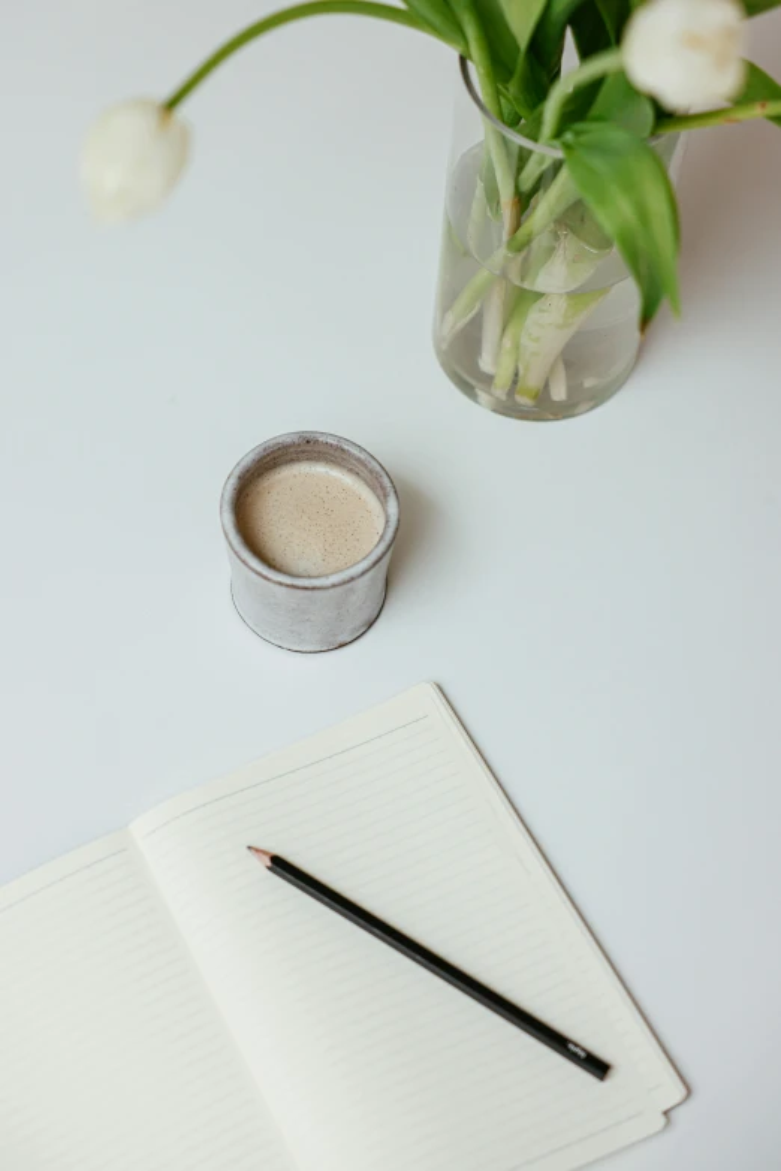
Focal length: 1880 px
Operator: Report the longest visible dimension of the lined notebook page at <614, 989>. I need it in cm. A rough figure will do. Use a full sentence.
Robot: In real life, the lined notebook page at <614, 989> is about 19 cm long.
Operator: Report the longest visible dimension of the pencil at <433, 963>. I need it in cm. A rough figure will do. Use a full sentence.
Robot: In real life, the pencil at <433, 963> is about 17 cm long.
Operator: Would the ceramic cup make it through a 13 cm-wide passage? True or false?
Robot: True.
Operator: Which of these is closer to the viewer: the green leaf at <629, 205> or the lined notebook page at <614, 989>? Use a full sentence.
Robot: Looking at the green leaf at <629, 205> and the lined notebook page at <614, 989>, the camera sits closer to the green leaf.
